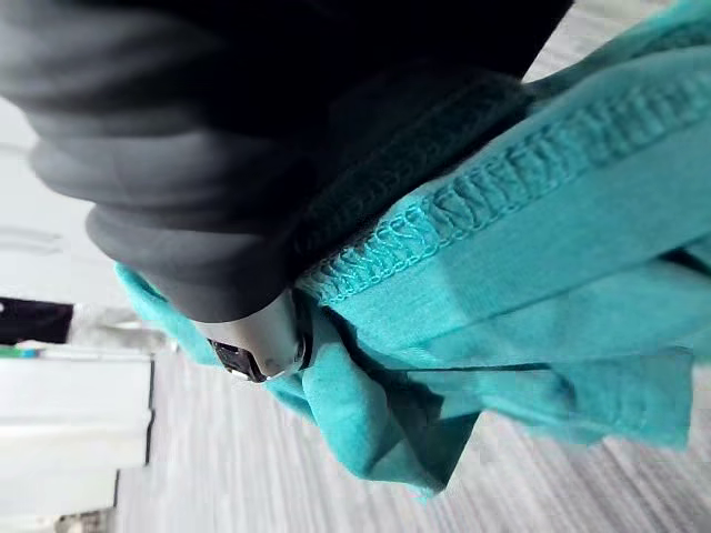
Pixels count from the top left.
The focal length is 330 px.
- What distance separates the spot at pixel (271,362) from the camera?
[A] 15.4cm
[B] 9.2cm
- B
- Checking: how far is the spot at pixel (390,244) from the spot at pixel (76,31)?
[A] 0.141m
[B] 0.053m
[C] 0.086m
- B
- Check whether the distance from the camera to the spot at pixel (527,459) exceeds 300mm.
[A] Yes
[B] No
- A
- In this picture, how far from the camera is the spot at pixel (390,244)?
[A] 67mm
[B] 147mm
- A
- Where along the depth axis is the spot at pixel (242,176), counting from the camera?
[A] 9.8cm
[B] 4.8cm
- B
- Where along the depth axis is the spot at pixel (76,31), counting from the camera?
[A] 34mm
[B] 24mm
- A
